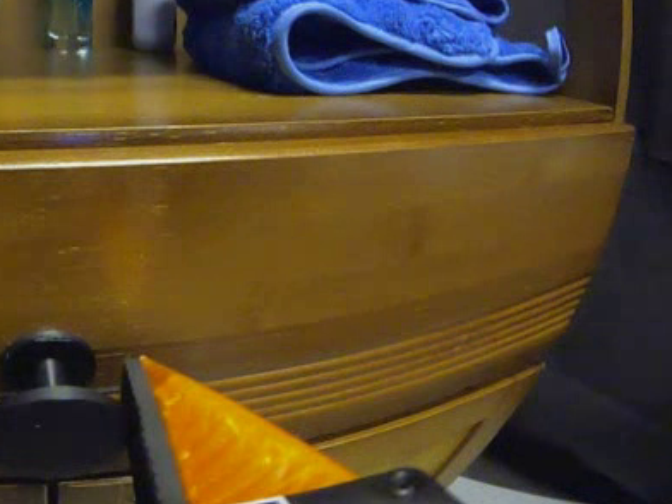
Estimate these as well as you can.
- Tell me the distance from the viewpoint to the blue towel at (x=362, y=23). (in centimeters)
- 21.2 centimeters.
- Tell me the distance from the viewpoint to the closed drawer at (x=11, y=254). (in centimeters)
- 13.3 centimeters.
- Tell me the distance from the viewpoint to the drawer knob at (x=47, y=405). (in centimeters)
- 11.4 centimeters.
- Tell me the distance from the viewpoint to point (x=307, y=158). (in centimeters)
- 16.9 centimeters.
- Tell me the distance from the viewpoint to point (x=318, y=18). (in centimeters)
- 20.3 centimeters.
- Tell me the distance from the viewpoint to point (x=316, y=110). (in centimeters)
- 19.0 centimeters.
